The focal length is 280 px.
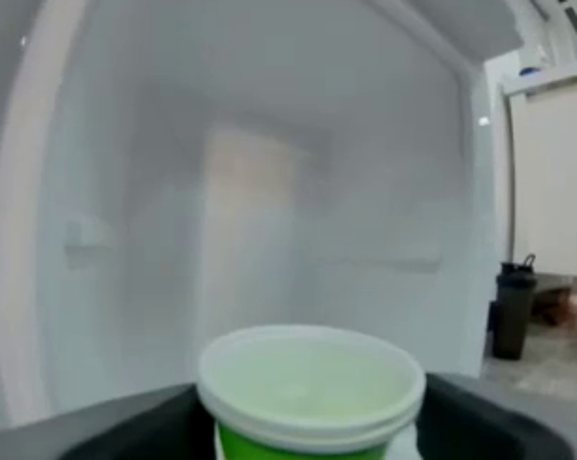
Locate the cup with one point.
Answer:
(307,451)

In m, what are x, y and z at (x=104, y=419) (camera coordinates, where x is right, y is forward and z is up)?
(-0.056, 0.067, -0.056)

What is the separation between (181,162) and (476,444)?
0.832 feet

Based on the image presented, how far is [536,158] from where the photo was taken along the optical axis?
2.242 ft

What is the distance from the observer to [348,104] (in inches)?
10.08

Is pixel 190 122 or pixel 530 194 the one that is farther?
pixel 530 194

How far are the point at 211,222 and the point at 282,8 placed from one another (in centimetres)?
17.2

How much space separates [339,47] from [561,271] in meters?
0.874

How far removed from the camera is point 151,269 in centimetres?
21.3

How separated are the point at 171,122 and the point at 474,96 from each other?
0.797 feet

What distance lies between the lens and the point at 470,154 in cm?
17.8

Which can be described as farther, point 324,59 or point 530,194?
point 530,194

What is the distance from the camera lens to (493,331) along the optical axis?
0.516 metres

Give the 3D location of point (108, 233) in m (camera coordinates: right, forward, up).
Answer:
(-0.130, 0.186, -0.002)

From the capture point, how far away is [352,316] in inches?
10.06

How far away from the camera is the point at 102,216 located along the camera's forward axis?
0.176 meters

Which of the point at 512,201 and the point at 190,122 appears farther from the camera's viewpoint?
the point at 512,201

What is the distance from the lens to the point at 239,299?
0.253 meters
